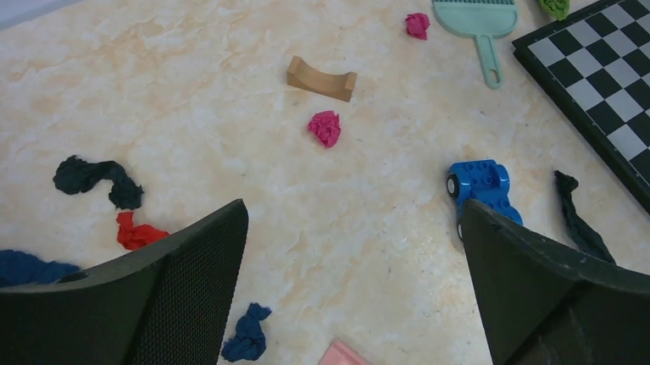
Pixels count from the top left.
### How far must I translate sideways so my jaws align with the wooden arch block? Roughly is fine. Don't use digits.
Left: thirty-eight millimetres

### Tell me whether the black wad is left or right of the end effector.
Left

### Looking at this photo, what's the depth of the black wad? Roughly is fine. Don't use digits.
Three hundred fifty-six millimetres

